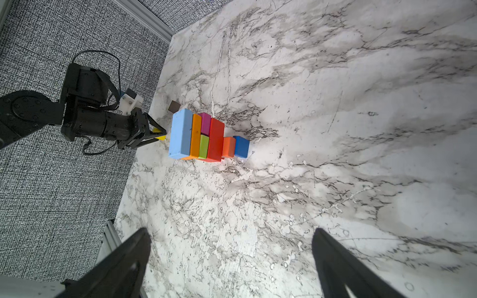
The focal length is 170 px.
what sideways move puts the gripper in line with the light blue block seen at (181, 129), in centimeters? Number only. Positive means right. -> -6.3
From the tips of the fingers, how far forward along the approach axis is the light blue block seen at (181, 129), in centimeters? Number only. -> 14.1
In the picture from the camera on the wrist, what's the up/down difference between the light blue block seen at (181, 129) and the gripper's direction line, in centimeters? Number only. Positive means up. -> 0.4
